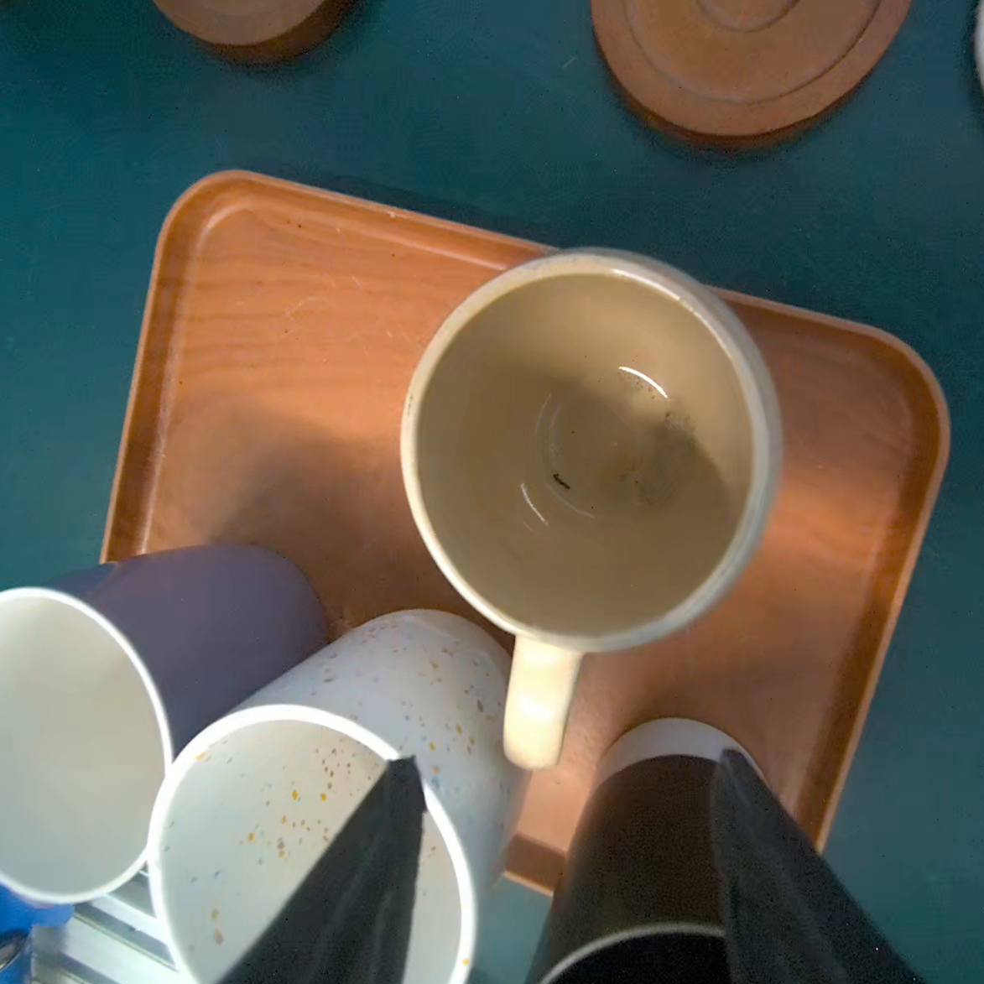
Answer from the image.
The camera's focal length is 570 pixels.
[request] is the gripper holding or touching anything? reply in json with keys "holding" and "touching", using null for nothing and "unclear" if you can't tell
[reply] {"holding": "unclear", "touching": "unclear"}
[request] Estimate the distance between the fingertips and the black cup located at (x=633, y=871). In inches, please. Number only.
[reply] 2.3
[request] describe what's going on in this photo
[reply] a gripper's dark fingers reach in from the bottom over a brown wood-look tray on a dark teal surface. a cream mug sits on the tray, with a purple cup, a white speckled cup and a dark brown or black cup near the bottom. two round brown objects are partly visible along the top edge.
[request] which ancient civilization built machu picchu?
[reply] the inca built machu picchu in the 15th century.
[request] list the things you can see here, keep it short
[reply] tray, cream mug, purple cup, speckled white cup, dark cup, round brown objects, gripper fingers
